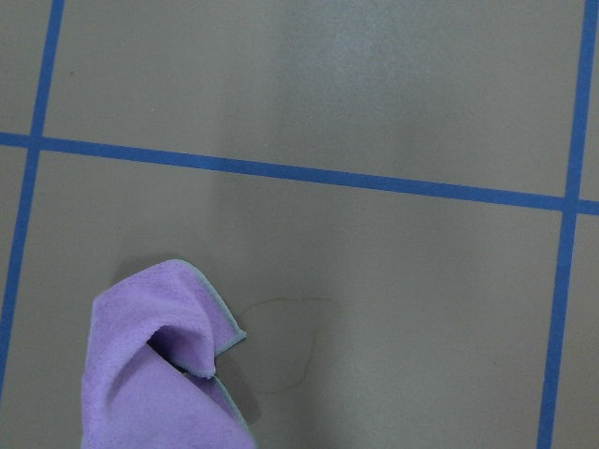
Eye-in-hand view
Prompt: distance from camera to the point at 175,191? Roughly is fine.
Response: Maybe 32 cm.

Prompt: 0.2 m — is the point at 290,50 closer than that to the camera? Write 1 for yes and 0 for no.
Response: 0

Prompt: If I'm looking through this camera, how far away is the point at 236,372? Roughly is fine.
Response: It's 32 cm away.

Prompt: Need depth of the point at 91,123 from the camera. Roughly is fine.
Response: The depth is 33 cm.

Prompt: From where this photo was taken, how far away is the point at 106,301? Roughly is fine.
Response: Depth: 27 cm.

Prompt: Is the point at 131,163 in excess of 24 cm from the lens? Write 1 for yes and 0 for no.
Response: 1

